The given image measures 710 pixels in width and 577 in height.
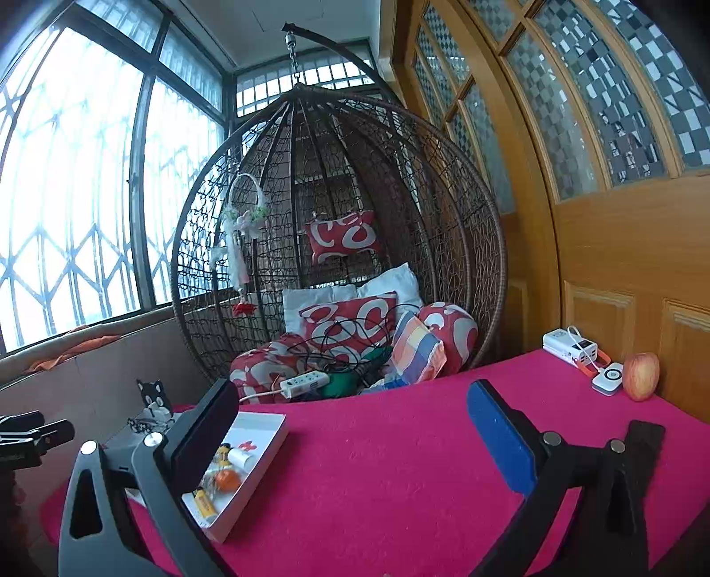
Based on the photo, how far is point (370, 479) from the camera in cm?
31.2

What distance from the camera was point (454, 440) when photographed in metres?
0.355

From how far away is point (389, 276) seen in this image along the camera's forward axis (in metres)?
1.036

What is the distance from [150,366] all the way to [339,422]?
0.556 meters

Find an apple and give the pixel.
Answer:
(641, 376)

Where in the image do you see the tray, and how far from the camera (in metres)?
(261, 470), 0.331 metres

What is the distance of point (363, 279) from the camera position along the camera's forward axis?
3.765 ft

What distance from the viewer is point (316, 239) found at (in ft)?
3.378

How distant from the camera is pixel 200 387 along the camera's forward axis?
31.56 inches

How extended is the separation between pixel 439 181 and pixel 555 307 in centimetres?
51.7

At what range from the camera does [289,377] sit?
0.680m

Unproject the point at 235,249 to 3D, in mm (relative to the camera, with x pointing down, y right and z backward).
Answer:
(-140, -342, -727)

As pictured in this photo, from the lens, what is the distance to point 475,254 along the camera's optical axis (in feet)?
2.424

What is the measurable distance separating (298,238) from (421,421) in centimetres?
85.8

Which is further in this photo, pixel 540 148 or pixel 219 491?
pixel 540 148

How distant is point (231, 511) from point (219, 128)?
2033mm

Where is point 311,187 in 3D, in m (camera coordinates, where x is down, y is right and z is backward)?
(-0.452, -0.172, -1.046)

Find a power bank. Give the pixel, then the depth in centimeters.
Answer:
(570, 344), 42.7 centimeters

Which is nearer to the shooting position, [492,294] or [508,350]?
[492,294]

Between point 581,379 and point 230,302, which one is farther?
point 230,302
